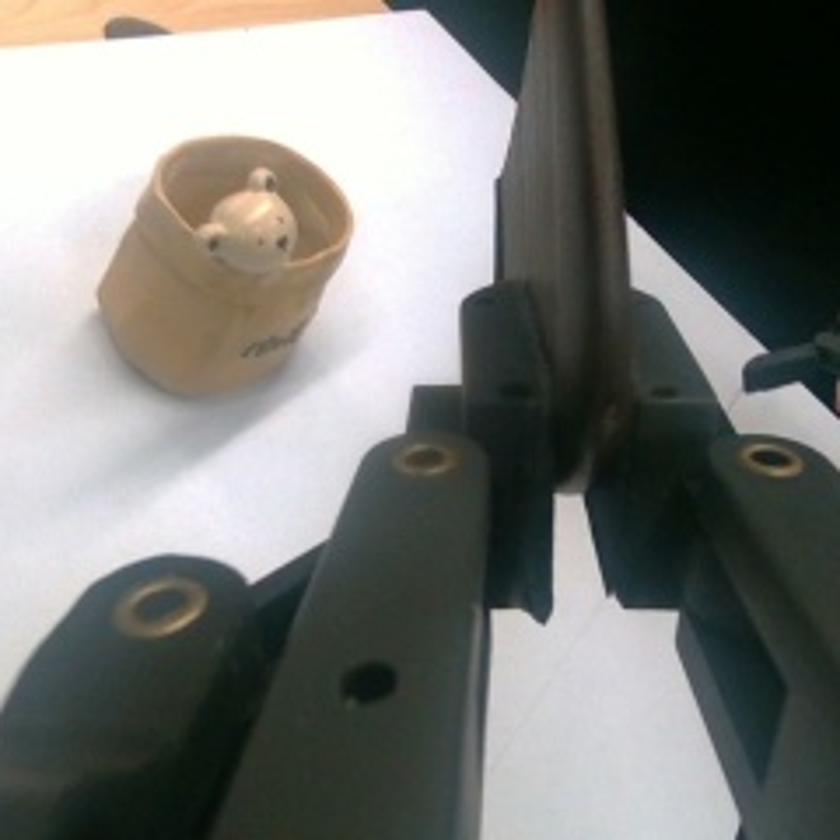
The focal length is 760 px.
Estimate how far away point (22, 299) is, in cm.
29.7
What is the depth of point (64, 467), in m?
0.270
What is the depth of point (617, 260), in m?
0.082
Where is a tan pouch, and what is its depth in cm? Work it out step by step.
Position in the image: (208, 323)
Opposite edges: (162, 386), (281, 148)
Size in the image = √((281 − 162)² + (386 − 148)²) = 266 px
True size ≈ 10.6 cm
Distance = focal length × true size ÷ size in the image = 760 × 10.6 ÷ 266 = 30.3 cm
